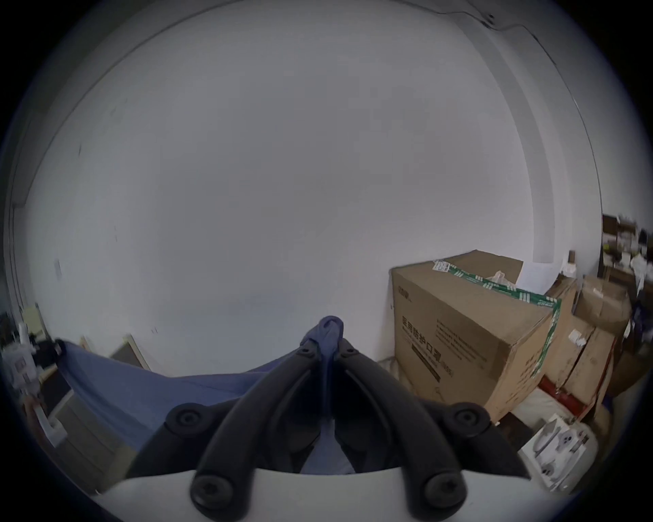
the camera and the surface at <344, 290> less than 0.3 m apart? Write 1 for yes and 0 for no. 0
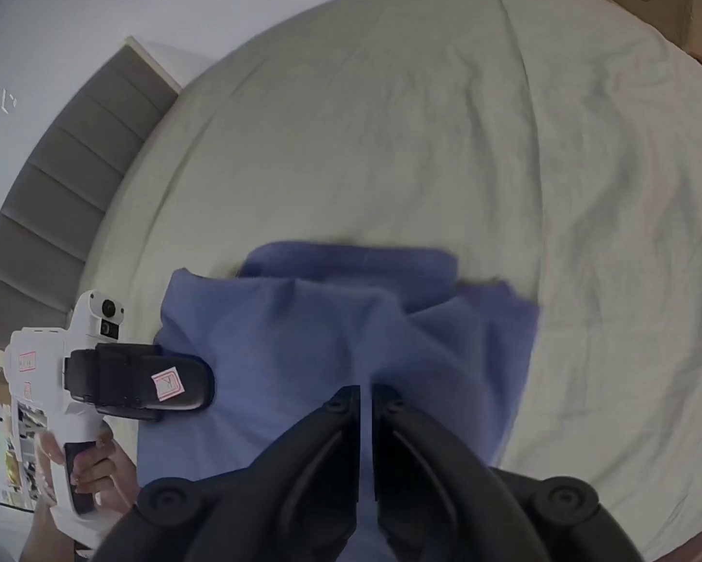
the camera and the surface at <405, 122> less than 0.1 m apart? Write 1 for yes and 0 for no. 0
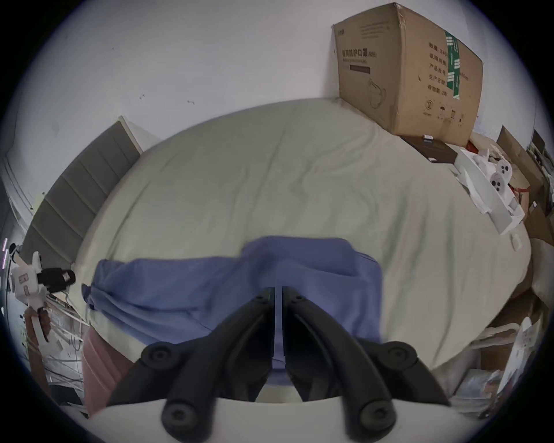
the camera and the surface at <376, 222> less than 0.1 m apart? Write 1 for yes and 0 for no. 0
